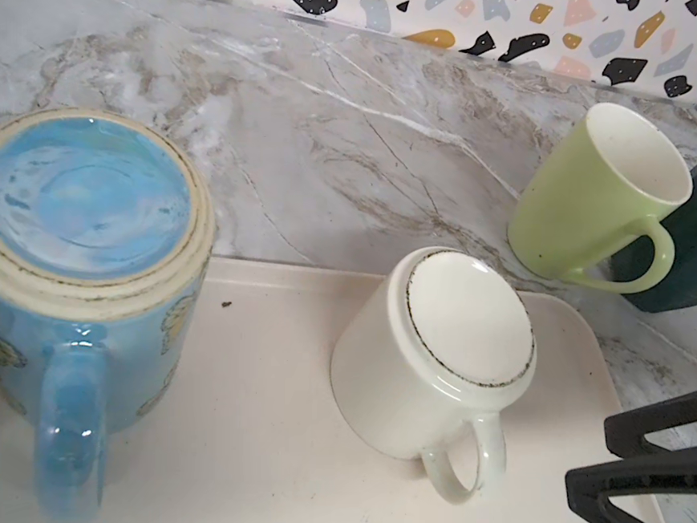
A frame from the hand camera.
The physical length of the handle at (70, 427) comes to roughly 5.6 centimeters.
